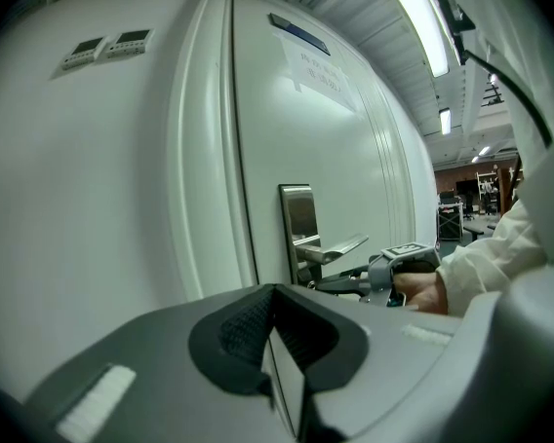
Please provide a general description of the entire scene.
A gripper with dark, textured jaw pads faces a pale door fitted with a shiny metal lever, while a person's hand holds a device at the right. Two small panels with displays are mounted on the wall to the left. Bright ceiling lights and a cluttered room are visible in the background on the right.
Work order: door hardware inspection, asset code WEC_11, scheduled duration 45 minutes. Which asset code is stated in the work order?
WEC_11
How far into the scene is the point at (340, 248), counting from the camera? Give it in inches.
9.0 inches
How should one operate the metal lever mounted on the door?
Grip it and turn it gently.
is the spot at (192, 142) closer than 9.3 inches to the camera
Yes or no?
yes
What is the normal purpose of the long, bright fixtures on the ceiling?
They are normally used to illuminate the room.
